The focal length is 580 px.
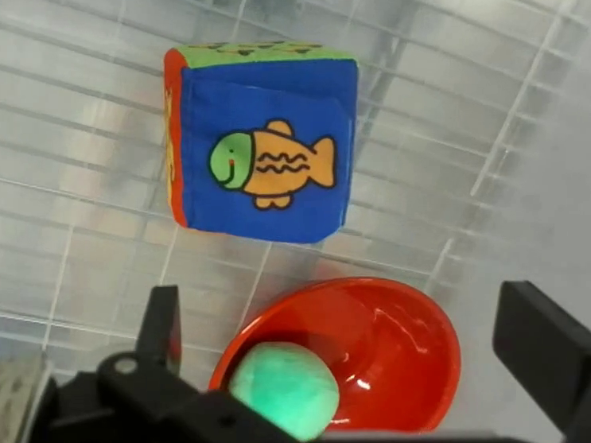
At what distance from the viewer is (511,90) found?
37.7 centimetres

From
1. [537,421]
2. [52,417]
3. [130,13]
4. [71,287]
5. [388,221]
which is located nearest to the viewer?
[52,417]

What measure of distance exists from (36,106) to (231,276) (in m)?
0.15

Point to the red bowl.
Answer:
(392,353)

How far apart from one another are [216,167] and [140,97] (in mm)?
93

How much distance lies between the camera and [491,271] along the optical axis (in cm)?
43.0

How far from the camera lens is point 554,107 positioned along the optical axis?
39.0cm

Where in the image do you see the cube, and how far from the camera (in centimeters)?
(268, 147), 25.3 centimeters

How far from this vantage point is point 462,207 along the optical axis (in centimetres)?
40.1

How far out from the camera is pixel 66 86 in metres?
0.30

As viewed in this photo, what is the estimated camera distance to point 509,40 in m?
0.36

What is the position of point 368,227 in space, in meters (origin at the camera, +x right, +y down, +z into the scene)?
(0.047, 0.004, 0.388)

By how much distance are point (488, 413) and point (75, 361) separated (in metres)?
0.33

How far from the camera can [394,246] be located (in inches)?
15.70

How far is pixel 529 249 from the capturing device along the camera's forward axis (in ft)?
1.41

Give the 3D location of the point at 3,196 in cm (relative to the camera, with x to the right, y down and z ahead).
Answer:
(-16.4, -1.4, 31.5)

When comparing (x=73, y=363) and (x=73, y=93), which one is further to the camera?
(x=73, y=363)

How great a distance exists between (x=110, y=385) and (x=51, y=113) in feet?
0.79

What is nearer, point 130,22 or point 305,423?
point 130,22

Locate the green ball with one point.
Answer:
(286, 390)
